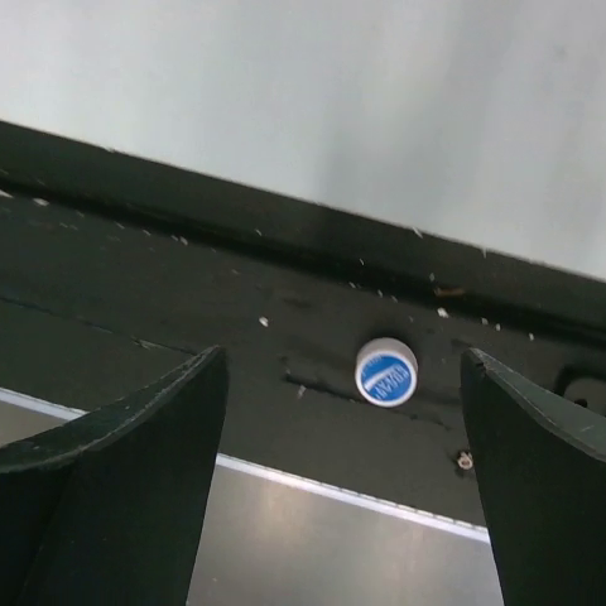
<question>Would moving the gripper 3 centimeters in its pointing direction leave it still before the small white cap at column 385, row 360? Write 1 for yes and 0 for no.</question>
<answer>1</answer>
<question>Which way is the small white cap at column 385, row 360, left or right of the gripper jaws?</question>
<answer>Right</answer>
